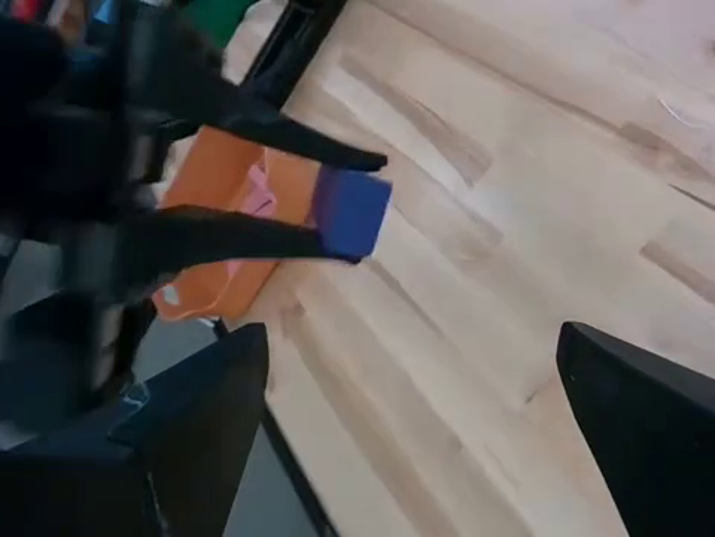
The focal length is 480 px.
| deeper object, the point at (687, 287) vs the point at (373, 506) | the point at (373, 506) |
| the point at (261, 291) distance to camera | 20.8 inches |
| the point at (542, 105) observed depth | 14.0 inches |
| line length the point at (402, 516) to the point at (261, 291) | 10.6 inches |
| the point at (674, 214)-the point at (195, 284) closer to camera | the point at (674, 214) |
